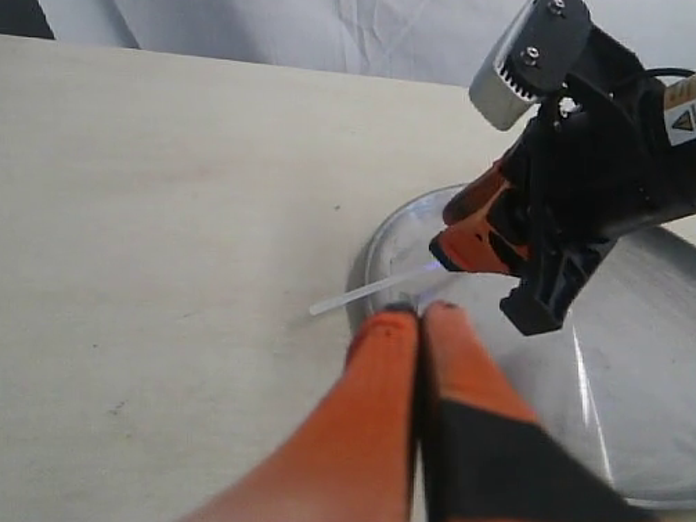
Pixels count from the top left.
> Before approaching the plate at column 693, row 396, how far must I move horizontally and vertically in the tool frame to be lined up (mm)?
right by 153 millimeters and down by 180 millimeters
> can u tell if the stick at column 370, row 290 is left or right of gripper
left
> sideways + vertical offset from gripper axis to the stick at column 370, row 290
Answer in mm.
left by 28 millimeters and down by 129 millimeters
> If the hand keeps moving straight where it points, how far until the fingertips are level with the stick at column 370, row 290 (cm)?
approximately 24.0 centimeters
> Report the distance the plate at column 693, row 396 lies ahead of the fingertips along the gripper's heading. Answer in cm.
approximately 21.2 centimeters
